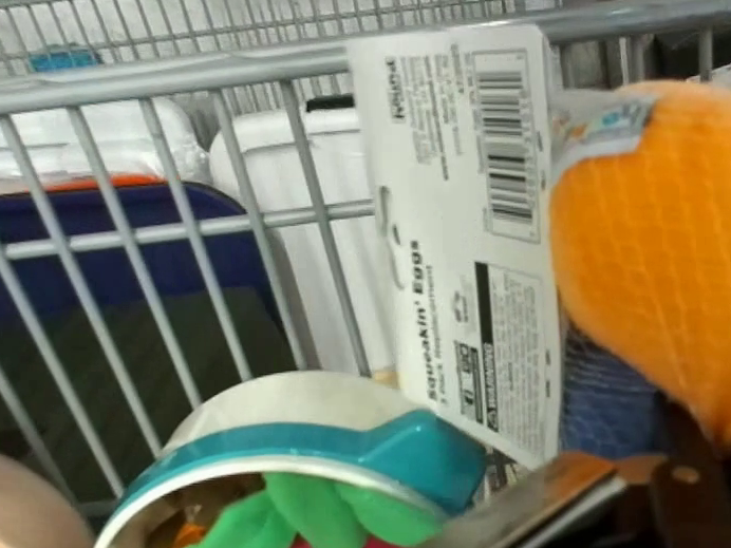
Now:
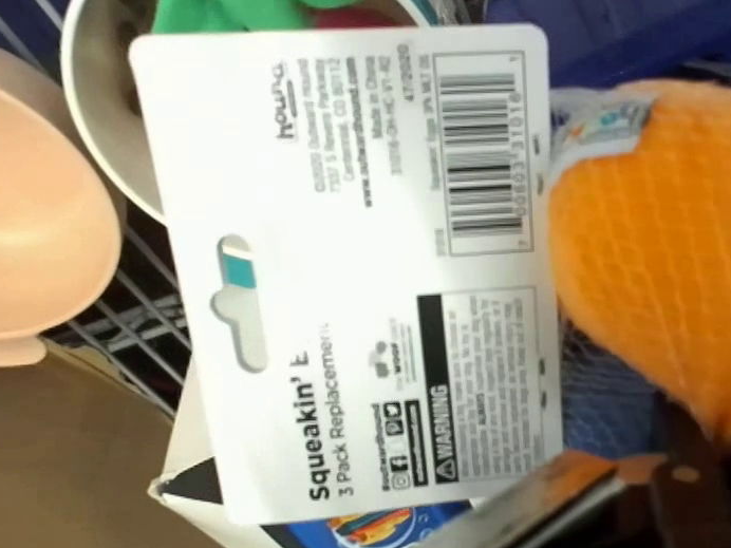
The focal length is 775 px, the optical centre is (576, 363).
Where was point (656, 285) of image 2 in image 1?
moved
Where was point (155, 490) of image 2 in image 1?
out of view
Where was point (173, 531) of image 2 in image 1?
out of view
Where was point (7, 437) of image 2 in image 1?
out of view
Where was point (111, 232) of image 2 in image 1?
out of view
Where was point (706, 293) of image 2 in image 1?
moved
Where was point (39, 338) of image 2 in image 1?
out of view
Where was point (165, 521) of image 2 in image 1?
out of view
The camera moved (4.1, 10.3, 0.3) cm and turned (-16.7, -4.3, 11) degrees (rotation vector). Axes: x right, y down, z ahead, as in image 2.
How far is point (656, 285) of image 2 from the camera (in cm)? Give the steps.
Match in image 1: it moved, so can't triangulate
Depth ~ 14.3 cm
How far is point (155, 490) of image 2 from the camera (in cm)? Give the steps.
Match in image 1: out of view, so can't triangulate
Depth ~ 26.9 cm
